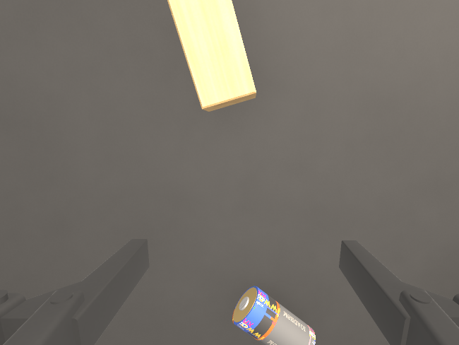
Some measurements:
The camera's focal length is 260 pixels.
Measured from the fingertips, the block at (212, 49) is 9 cm away.
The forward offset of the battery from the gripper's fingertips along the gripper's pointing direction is 4 cm.
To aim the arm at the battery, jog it 2 cm to the right and 7 cm down.
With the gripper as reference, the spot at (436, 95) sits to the right.
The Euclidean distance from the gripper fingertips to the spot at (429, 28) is 16 cm.
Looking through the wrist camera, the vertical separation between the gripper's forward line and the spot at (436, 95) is 7 cm up.
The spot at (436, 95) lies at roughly 15 cm from the camera.
